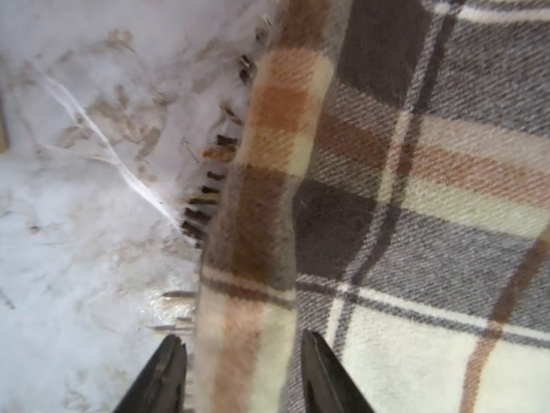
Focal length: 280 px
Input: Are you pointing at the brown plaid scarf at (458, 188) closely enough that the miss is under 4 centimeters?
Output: no
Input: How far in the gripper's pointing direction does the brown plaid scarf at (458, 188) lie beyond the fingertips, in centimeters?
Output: about 5.1 centimeters
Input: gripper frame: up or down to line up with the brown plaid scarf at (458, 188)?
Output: up
